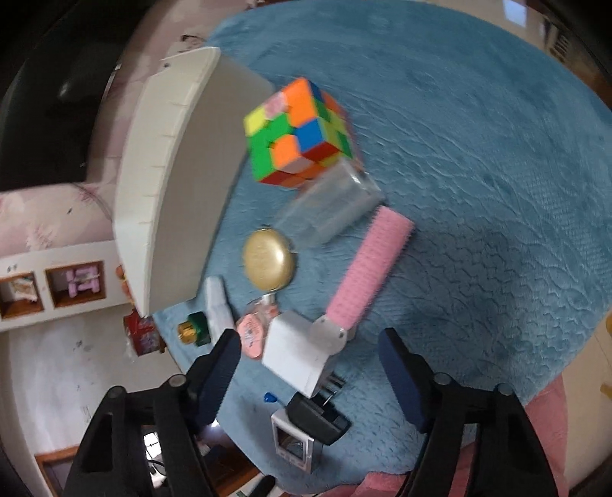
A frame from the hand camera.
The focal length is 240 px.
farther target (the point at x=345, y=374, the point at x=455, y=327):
The point at x=345, y=374.
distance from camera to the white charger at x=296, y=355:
16.6 centimeters.
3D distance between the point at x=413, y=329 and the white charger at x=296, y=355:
8.5 centimeters.
